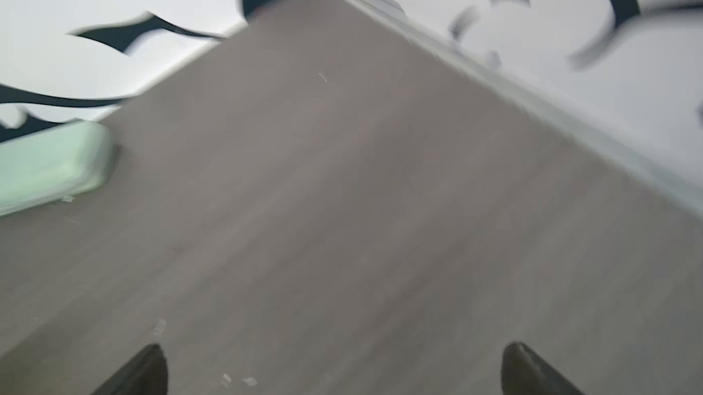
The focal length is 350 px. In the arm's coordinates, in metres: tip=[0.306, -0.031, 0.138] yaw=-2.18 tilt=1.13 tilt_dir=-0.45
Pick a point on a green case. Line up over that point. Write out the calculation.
Green case: pixel (38, 168)
Spot straight below the gripper: (411, 392)
Gap right in the image ≈ -0.351 m
Gap up in the image ≈ 0.190 m
Image right, in the arm's axes = (cos(yaw), sin(yaw)) = (cos(-2.18), sin(-2.18)) = (-0.572, -0.820)
Image up, in the arm's axes = (-sin(yaw), cos(yaw)) = (0.820, -0.572)
Move = gap right · image right + gap up · image up = -0.351 · (-0.572, -0.820) + 0.190 · (0.820, -0.572) = (0.357, 0.179) m
Target = tip + move = (0.306, -0.031) + (0.357, 0.179) = (0.663, 0.148) m
Length of the move = √(0.357² + 0.179²) = 0.399 m
Lined up before moving (within 0.02 m)? 0.399 ≥ 0.02, so no
